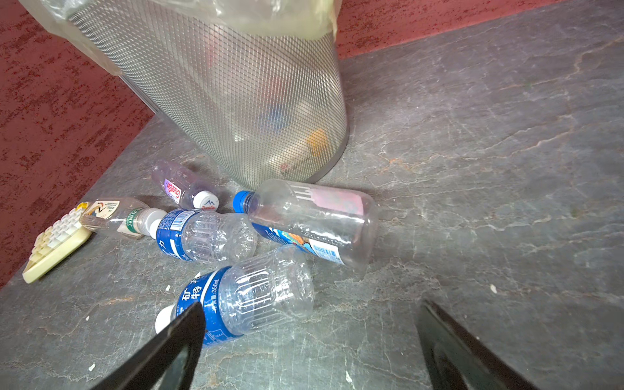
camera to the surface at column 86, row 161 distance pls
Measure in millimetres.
626 millimetres
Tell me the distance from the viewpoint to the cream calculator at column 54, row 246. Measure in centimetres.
42.5 centimetres
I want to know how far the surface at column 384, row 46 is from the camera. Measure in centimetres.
46.0 centimetres
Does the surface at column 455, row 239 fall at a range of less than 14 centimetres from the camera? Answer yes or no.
No
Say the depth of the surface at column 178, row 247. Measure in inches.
10.6 inches
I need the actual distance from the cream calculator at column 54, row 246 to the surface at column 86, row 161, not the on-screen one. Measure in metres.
0.304 metres
